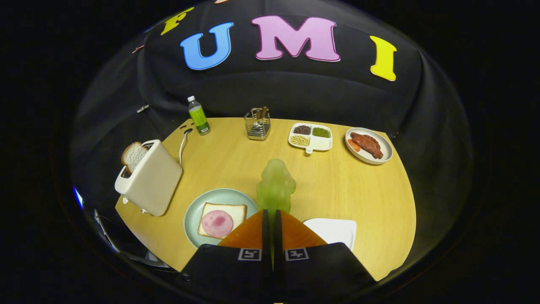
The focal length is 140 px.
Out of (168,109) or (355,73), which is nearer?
(355,73)

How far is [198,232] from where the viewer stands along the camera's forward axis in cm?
24.2

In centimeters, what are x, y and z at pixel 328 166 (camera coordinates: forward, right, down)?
(40.5, 16.7, 3.0)

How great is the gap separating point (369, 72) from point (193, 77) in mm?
889

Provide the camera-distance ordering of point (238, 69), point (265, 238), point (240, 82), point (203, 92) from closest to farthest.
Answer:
point (265, 238)
point (238, 69)
point (240, 82)
point (203, 92)

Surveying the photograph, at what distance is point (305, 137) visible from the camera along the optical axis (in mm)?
488

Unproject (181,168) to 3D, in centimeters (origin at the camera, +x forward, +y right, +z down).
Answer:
(40.4, -32.2, 4.4)

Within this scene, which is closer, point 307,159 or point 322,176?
point 322,176

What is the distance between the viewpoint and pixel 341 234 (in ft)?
0.770

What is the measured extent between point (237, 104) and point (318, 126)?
0.427 m

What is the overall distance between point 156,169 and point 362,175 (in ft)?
1.973

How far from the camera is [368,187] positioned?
12.89 inches

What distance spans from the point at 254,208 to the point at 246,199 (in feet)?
0.109

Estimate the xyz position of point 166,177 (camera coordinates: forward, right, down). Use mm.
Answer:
(316, -320, 69)

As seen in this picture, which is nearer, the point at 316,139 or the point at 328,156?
the point at 328,156

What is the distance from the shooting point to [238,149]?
1.623ft

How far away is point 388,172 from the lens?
355mm

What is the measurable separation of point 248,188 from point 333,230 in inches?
9.85

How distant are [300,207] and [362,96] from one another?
61.2cm

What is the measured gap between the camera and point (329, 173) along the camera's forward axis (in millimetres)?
384

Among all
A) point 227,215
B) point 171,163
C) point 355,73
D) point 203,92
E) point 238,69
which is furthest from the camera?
point 203,92

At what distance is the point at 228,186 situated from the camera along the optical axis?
37.3 centimetres

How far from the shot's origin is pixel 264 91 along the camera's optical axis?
1.903 ft
